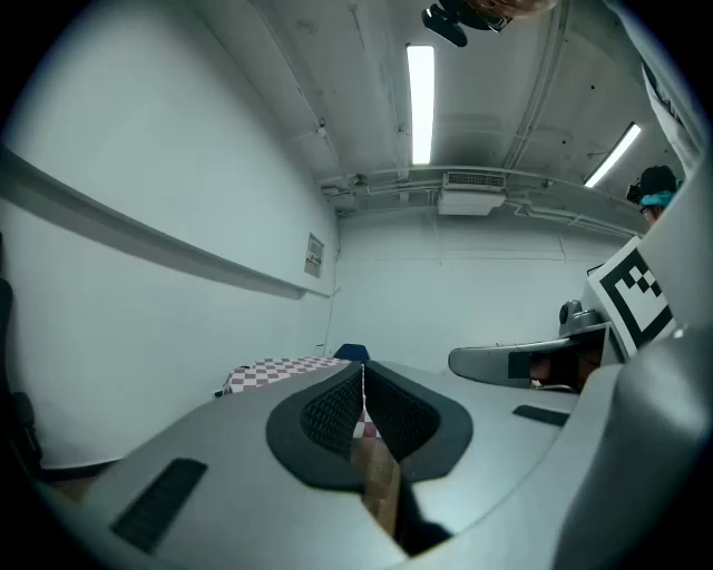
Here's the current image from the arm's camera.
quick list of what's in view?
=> gripper jaws, checkered cloth, black-and-white marker, ceiling lights, AC unit, white walls, part of a person
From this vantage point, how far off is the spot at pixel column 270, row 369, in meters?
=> About 0.95 metres
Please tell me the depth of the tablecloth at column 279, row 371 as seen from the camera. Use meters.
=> About 0.94 metres
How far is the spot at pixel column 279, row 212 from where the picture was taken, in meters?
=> About 1.47 metres
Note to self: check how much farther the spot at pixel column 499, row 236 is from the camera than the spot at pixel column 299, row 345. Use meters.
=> About 0.30 metres
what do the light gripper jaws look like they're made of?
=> smooth grey plastic, maybe metal
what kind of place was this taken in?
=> An indoor room with plain white walls and exposed pipes along the ceiling.
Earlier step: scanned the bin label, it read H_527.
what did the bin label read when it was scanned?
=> The bin label read H_527.
